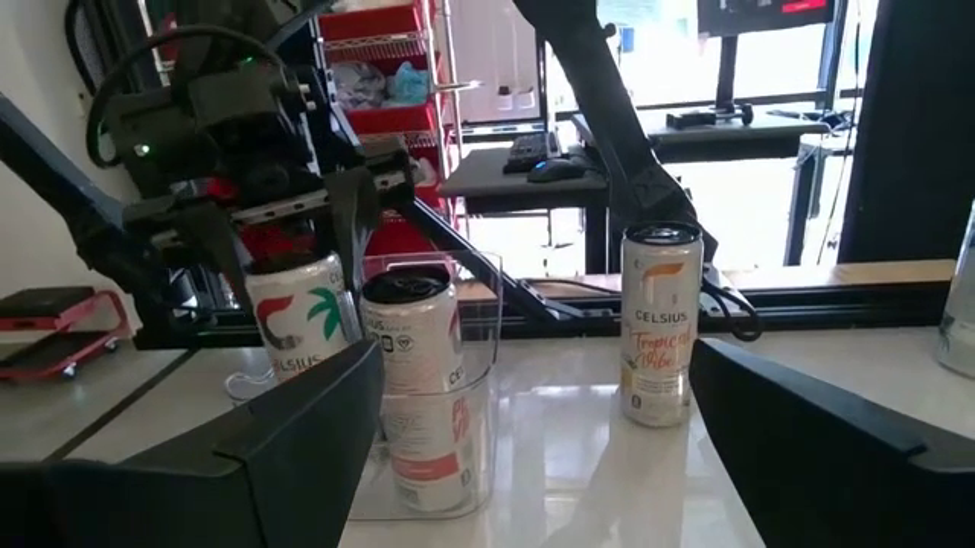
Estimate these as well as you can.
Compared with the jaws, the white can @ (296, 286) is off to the left.
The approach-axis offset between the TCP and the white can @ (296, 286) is 15 cm.
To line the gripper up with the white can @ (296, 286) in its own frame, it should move 12 cm to the left and 4 cm down.
